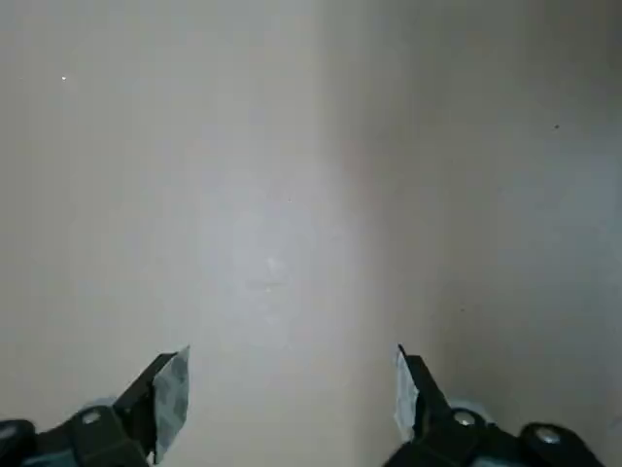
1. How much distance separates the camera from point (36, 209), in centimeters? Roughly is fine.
46 cm
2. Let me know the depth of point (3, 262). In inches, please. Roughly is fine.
19 in
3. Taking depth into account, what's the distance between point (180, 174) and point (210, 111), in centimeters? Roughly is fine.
8 cm
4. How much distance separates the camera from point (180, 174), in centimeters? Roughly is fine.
44 cm
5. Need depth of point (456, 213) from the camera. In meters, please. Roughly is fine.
0.44 m
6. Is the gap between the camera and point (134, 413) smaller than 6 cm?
nope
